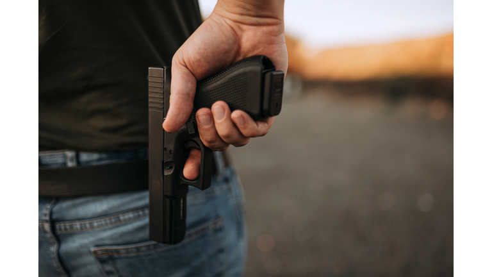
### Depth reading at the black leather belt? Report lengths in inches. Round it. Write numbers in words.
Fourteen inches.

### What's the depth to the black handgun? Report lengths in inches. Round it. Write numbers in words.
Fifteen inches.

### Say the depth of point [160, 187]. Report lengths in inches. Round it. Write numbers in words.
Fifteen inches.

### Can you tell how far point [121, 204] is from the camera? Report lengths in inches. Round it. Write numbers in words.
Fourteen inches.

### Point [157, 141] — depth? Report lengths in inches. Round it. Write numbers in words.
Fifteen inches.

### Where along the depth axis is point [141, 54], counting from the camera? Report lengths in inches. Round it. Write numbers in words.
Fourteen inches.

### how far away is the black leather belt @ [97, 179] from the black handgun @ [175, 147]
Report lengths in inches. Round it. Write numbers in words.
Four inches.

